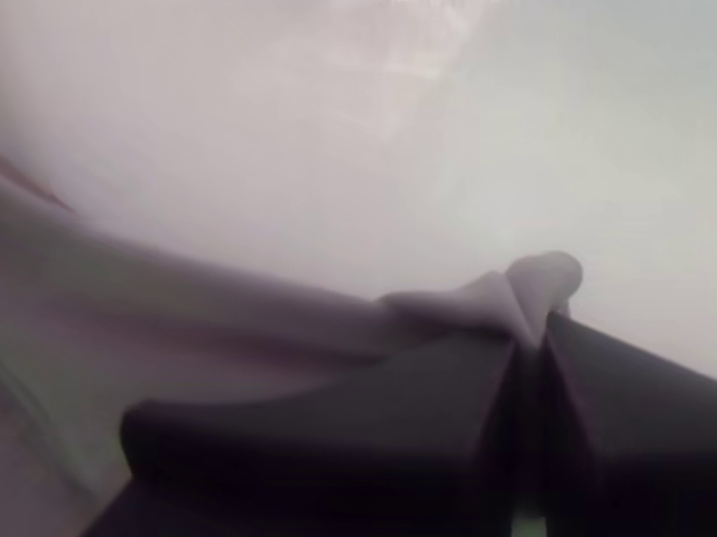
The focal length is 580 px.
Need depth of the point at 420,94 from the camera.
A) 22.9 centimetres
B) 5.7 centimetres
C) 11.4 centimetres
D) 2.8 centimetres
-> A)
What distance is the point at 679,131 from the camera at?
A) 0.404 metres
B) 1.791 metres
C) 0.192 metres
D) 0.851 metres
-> C)
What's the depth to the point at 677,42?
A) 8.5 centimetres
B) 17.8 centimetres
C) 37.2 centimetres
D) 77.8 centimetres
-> B)
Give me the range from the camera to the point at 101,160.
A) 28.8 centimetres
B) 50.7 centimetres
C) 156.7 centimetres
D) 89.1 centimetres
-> A)
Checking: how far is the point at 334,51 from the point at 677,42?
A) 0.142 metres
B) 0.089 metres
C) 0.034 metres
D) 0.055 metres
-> A)
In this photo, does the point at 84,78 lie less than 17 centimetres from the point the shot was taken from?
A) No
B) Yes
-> A)
